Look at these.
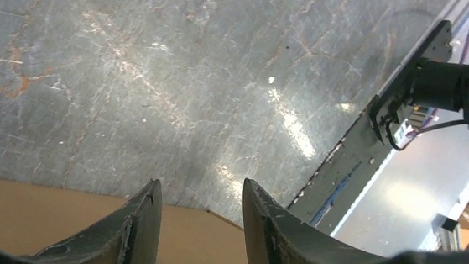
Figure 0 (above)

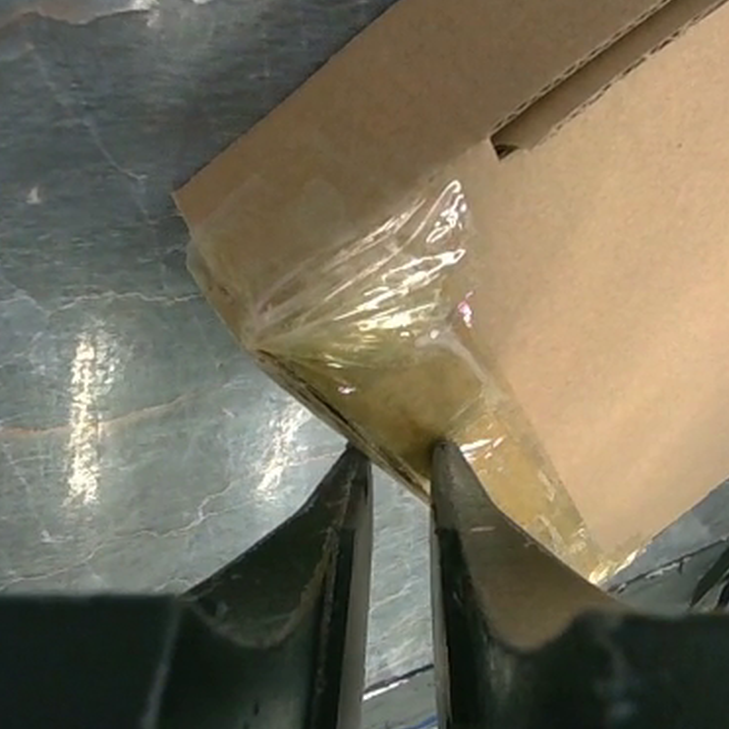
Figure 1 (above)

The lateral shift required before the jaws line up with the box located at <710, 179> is 55 mm to the right.
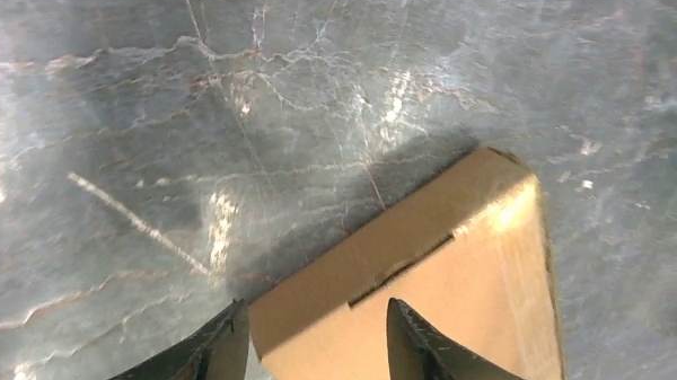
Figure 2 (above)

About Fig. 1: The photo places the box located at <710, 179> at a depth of 133 mm.
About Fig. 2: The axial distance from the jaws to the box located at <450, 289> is 31 mm.
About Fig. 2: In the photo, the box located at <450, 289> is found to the right of the gripper.
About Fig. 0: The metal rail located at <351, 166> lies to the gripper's right.
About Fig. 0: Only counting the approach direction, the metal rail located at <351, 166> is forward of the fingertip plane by 183 mm.
